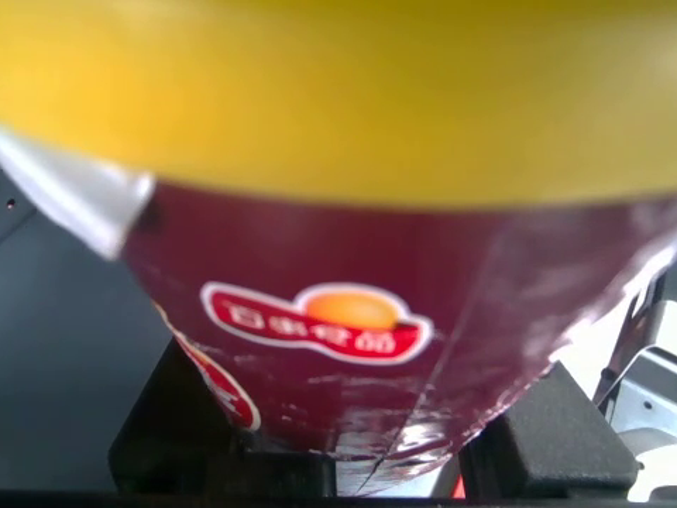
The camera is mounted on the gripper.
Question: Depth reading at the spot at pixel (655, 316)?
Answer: Around 18.2 in

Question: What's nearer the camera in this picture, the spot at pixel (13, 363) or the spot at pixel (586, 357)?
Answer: The spot at pixel (13, 363)

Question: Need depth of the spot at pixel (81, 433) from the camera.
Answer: Around 8.5 in

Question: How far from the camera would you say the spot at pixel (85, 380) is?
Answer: Around 8.9 in

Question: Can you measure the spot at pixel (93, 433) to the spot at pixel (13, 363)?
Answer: Around 2.3 in

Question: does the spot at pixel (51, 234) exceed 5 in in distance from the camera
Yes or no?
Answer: Yes

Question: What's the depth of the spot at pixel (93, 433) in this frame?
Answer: Around 8.5 in

